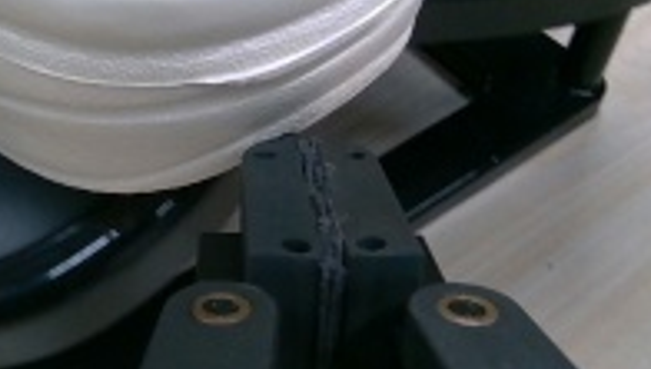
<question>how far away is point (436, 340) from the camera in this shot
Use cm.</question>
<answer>7.0 cm.</answer>
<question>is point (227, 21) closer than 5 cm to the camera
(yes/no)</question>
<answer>No.</answer>
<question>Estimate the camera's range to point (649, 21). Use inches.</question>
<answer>13.7 in.</answer>
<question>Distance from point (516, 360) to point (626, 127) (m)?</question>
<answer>0.264 m.</answer>
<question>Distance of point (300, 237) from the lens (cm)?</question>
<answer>8.4 cm.</answer>
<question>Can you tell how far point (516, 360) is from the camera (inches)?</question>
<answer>2.7 in.</answer>
